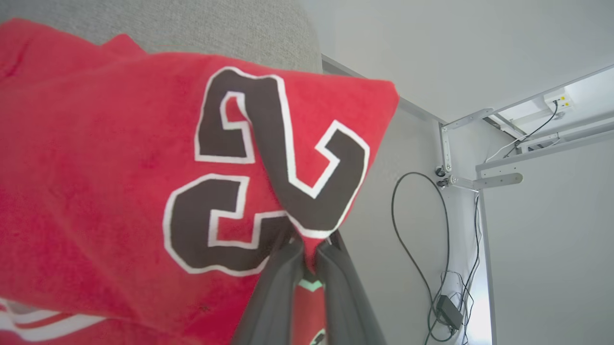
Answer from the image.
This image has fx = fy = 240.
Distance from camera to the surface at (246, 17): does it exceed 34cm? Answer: no
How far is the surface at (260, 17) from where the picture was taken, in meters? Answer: 0.271m
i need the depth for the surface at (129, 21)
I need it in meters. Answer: 0.184m
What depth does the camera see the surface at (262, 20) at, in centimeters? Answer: 27.1cm
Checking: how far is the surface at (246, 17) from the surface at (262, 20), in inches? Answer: 0.8in
